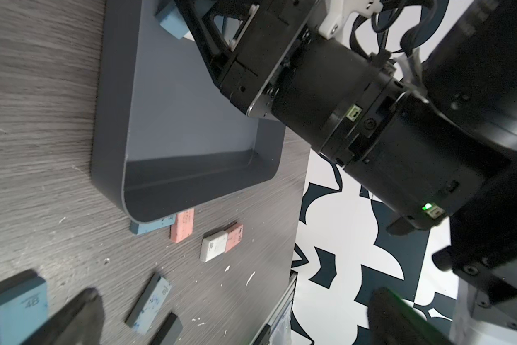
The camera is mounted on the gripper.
- lateral move to align with the light blue eraser located at 169,16: left by 4.5 centimetres
- Fingers up or down in cam image for the dark grey eraser located at 166,337: down
- claw tip to the white eraser located at 213,247 distance: 24.9 centimetres
- in-hand camera vertical offset from the gripper's centerline to the light blue eraser located at 169,16: up by 7.6 centimetres
- the dark grey eraser located at 166,337 left-right relation to gripper: left
- the dark grey eraser located at 166,337 forward offset from the jaw tips along the tool axis: 10.9 centimetres
